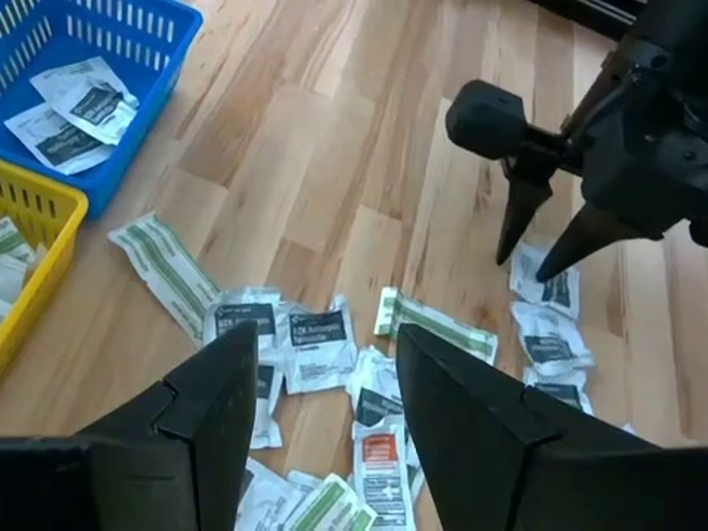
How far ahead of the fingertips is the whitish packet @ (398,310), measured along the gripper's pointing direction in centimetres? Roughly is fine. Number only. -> 19
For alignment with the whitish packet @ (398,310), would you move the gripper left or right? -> right
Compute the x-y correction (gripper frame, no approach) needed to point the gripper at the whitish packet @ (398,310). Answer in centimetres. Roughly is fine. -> right by 6 / down by 8
